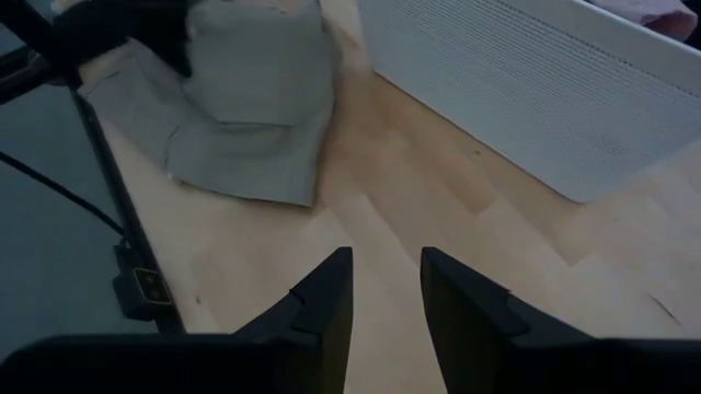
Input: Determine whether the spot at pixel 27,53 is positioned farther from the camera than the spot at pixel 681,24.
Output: yes
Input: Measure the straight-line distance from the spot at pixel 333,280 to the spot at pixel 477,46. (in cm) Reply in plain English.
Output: 31.1 cm or so.
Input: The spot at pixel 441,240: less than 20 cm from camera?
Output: no
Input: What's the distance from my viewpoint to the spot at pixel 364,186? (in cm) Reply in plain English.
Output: The camera is 43.2 cm from the spot at pixel 364,186.
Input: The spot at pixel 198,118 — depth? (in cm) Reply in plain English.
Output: It's about 40.6 cm away.
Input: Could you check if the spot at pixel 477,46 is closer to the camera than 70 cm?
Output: yes
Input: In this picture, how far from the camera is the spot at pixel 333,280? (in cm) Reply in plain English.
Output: Looks like 7.8 cm.
